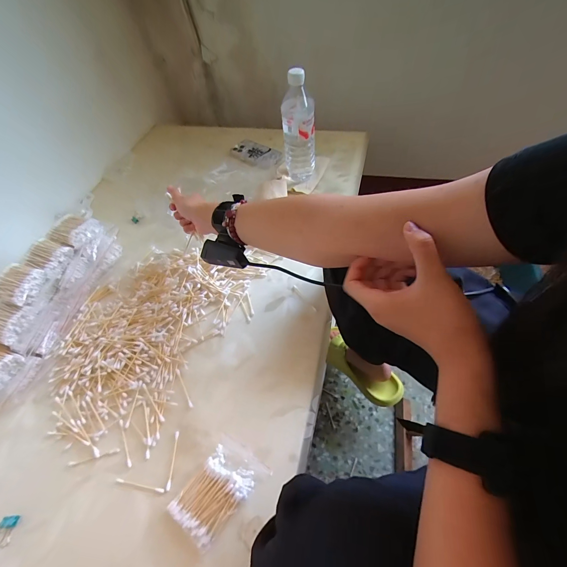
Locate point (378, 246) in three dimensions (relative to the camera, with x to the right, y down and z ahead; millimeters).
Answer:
(86, -33, 263)

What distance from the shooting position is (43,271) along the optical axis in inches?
18.80

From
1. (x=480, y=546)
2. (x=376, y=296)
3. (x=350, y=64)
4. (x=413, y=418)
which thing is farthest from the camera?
(x=413, y=418)

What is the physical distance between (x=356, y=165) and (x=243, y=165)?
27.2cm

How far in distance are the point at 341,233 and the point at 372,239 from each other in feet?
0.10

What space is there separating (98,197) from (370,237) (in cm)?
74.5

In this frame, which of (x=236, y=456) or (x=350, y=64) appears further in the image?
(x=350, y=64)

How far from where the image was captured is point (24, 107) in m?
0.67

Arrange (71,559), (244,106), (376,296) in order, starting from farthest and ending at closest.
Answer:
1. (244,106)
2. (71,559)
3. (376,296)

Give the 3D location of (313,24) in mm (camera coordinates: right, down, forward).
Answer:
(46, -399, 449)

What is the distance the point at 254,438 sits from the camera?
39.5 centimetres

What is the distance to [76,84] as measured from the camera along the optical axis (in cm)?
74.2

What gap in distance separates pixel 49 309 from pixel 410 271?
57.8 centimetres

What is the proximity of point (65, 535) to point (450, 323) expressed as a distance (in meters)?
0.50

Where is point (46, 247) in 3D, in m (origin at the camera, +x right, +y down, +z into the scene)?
(-0.408, -0.062, 0.502)

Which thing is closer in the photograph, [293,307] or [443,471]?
[443,471]

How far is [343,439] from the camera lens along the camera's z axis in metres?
0.74

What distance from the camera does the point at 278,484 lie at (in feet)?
1.19

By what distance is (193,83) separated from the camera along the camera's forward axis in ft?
2.94

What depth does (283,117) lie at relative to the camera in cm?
56.9

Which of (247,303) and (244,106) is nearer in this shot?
(247,303)

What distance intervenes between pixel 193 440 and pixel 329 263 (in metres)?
0.31

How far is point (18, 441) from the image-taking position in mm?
421
